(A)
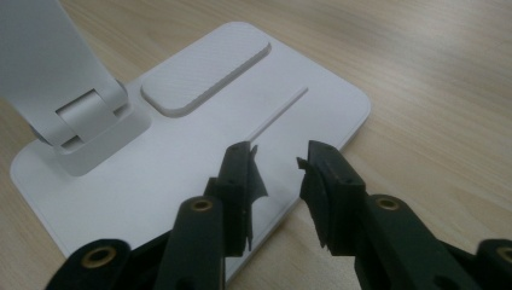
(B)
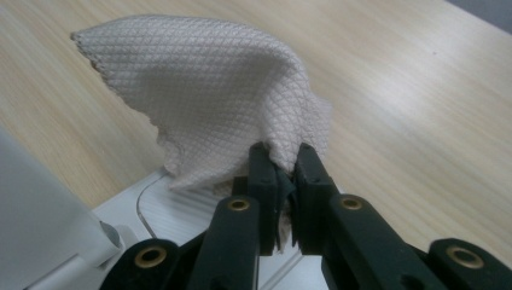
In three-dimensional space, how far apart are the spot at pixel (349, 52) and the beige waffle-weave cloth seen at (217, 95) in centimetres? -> about 19.7 centimetres
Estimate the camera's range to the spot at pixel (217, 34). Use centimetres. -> about 8.5 centimetres
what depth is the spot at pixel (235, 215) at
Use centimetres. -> about 6.4 centimetres
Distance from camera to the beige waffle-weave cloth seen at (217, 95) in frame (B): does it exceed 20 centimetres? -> nope
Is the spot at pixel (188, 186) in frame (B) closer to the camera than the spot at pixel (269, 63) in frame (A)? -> yep
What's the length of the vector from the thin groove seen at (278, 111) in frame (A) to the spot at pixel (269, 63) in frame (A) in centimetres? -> about 4.0 centimetres
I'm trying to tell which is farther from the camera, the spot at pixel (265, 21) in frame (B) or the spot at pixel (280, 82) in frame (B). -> the spot at pixel (265, 21) in frame (B)
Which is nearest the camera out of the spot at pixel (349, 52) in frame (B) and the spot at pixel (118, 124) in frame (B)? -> the spot at pixel (118, 124) in frame (B)
